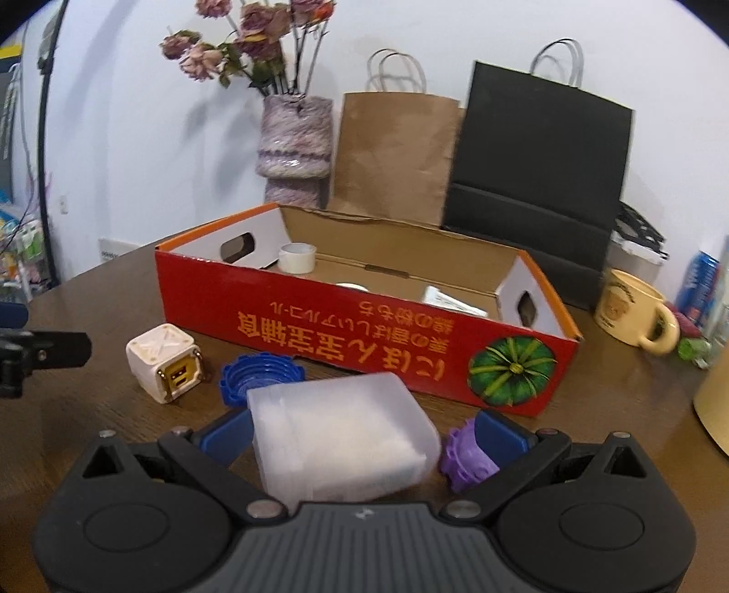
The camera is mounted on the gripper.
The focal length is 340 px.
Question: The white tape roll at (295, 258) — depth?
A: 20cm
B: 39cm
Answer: B

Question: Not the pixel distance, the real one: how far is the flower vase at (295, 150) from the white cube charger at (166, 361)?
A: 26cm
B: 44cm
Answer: B

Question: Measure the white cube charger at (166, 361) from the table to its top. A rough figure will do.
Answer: 3cm

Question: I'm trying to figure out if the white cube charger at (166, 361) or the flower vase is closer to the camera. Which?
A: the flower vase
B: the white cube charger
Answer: B

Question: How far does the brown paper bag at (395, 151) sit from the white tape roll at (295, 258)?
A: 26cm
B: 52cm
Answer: A

